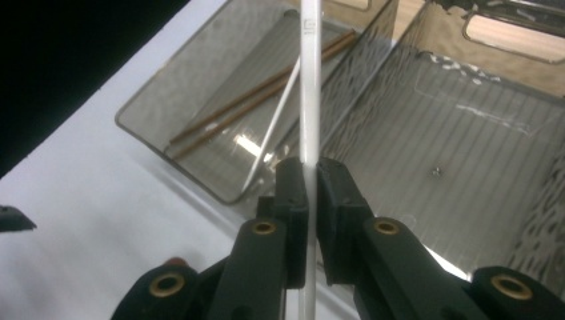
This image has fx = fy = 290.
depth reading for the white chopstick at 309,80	10.2 cm
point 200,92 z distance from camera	33.6 cm
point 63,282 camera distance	28.8 cm
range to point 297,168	9.9 cm
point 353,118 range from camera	23.8 cm
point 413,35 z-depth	26.5 cm
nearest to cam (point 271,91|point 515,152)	point 515,152
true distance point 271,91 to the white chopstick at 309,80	23.1 cm
